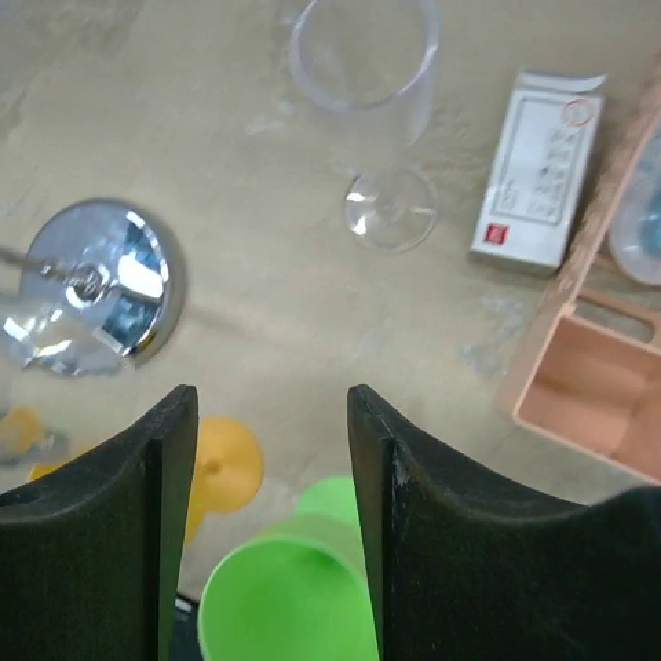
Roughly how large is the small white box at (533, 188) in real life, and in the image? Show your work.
Physical size: about 12.6 cm
Opposite edges: (514, 263), (564, 75)
Size in pixels = sqrt((564 - 514)^2 + (263 - 75)^2) = 195 px
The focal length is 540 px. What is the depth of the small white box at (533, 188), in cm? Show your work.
Depth = focal length * physical size / size in pixels = 540 * 12.6 / 195 = 34.9 cm
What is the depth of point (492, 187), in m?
0.350
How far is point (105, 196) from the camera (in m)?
0.464
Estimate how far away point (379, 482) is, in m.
0.103
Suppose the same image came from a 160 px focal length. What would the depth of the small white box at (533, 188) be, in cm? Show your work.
Depth = focal length * physical size / size in pixels = 160 * 12.6 / 195 = 10.3 cm
